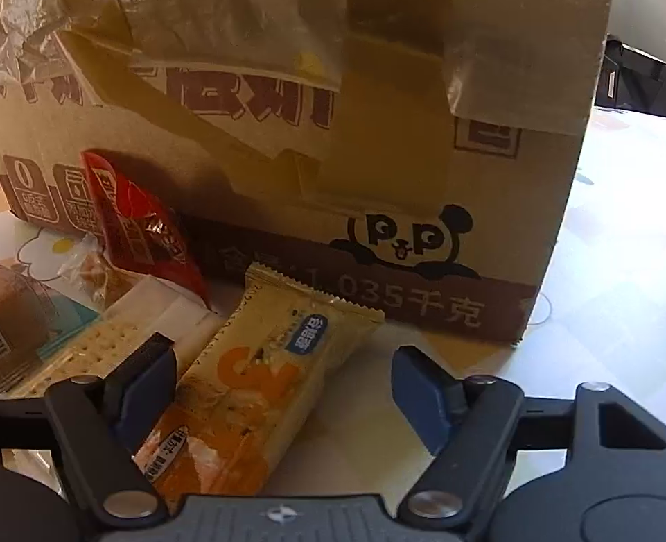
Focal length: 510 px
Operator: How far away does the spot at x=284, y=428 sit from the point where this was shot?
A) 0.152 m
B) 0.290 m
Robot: A) 0.152 m
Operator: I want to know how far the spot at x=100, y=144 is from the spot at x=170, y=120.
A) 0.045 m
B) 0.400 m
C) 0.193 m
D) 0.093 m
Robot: A) 0.045 m
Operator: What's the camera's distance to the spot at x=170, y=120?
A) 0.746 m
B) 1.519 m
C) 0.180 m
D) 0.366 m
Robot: C) 0.180 m
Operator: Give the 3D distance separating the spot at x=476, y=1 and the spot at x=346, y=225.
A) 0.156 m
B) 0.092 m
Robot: B) 0.092 m
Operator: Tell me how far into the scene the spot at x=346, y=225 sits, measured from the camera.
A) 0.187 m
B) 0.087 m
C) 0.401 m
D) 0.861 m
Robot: A) 0.187 m
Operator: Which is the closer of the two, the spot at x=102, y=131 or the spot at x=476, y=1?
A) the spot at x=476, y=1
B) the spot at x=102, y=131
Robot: A) the spot at x=476, y=1
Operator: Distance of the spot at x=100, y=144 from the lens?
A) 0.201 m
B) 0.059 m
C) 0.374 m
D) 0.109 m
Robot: A) 0.201 m
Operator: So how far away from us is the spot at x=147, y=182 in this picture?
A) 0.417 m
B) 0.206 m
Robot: B) 0.206 m
